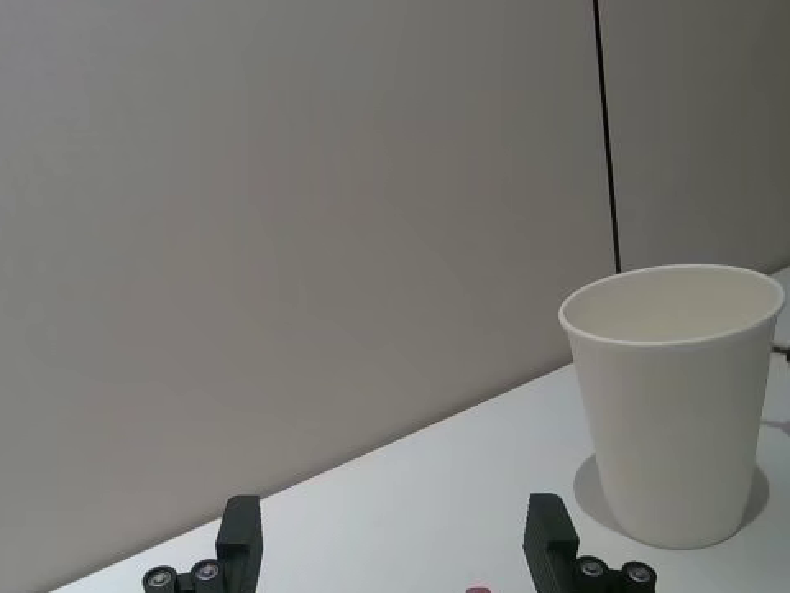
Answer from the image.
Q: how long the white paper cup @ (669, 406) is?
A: 131 millimetres, roughly.
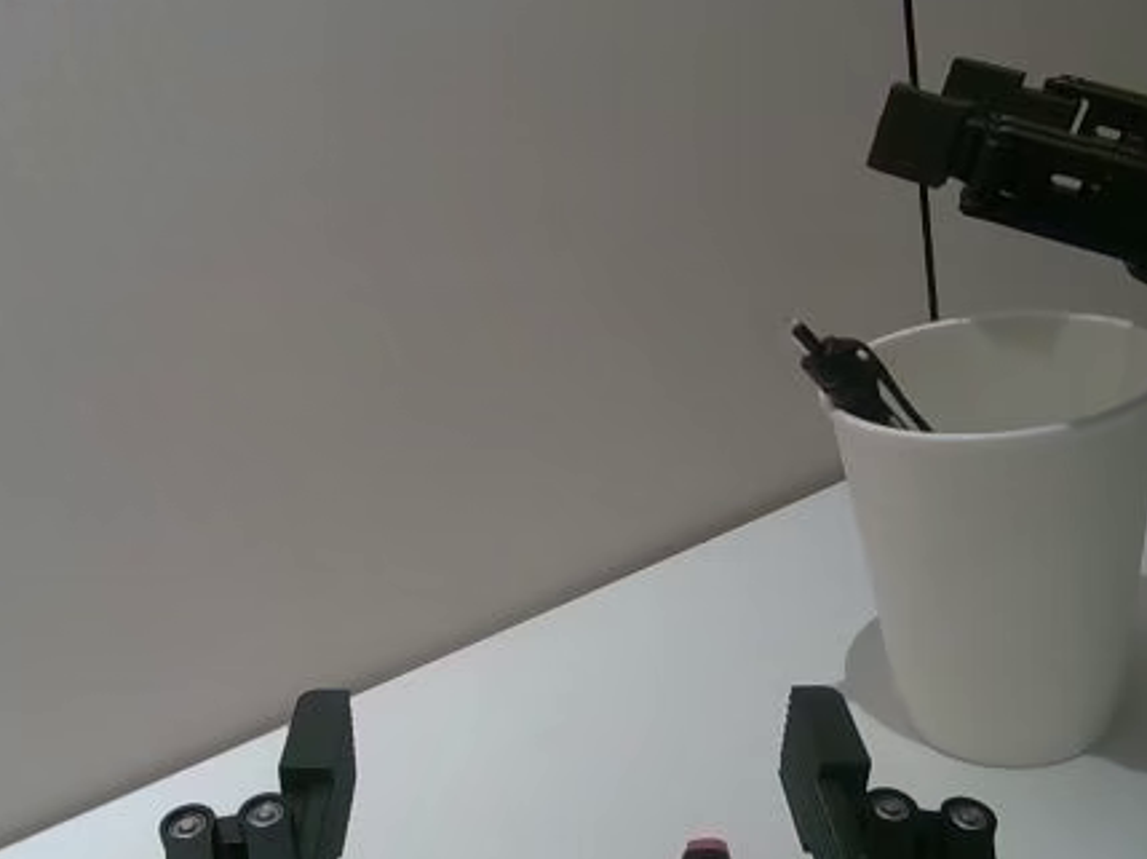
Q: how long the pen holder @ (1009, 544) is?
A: 132 millimetres, roughly.
